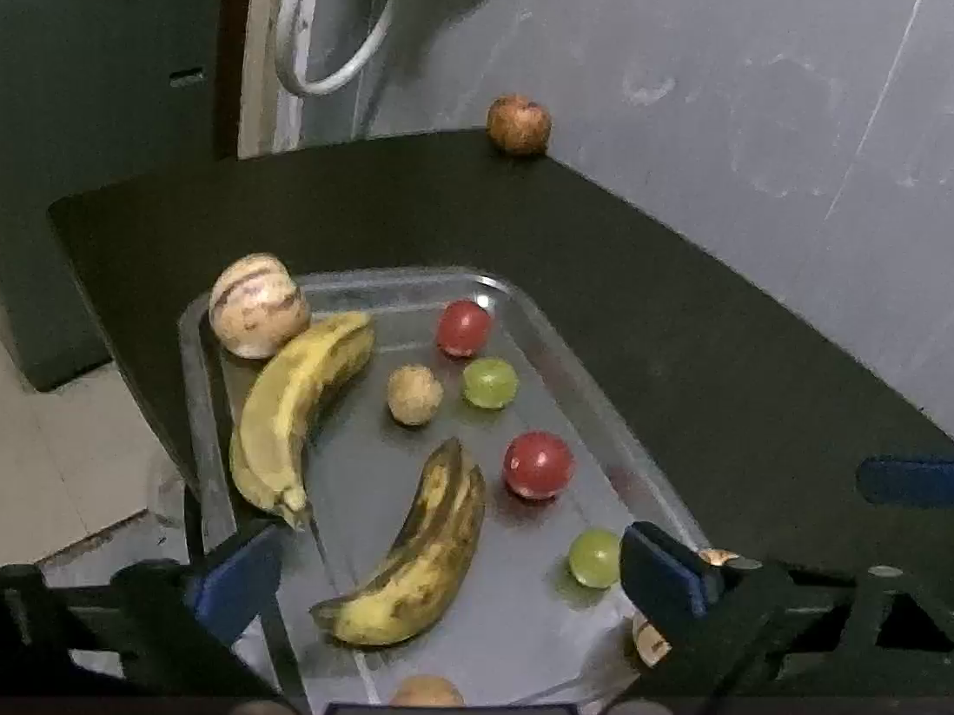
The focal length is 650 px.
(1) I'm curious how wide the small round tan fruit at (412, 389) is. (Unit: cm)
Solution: 2.6 centimetres
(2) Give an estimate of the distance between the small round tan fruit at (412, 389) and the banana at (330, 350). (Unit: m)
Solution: 0.042 metres
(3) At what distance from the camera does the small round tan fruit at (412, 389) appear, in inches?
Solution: 11.8 inches
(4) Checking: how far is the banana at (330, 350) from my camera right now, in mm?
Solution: 294 millimetres
